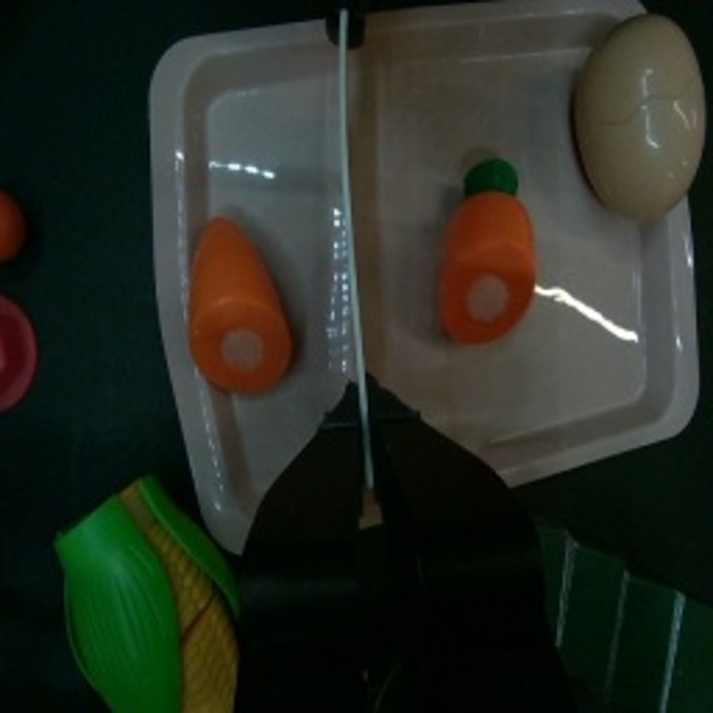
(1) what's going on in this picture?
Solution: a dark gripper is over a pale tray holding toy food pieces, with more toy food lying around it on a dark surface.
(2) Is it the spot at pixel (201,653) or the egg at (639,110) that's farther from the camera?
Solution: the egg at (639,110)
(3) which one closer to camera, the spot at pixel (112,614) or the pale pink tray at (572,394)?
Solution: the spot at pixel (112,614)
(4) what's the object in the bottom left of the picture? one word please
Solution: corn
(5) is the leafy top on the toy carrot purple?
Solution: no, the carrot's top is green.
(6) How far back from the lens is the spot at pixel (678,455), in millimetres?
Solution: around 204 millimetres
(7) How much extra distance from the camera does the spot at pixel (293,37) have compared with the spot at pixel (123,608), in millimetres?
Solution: around 40 millimetres
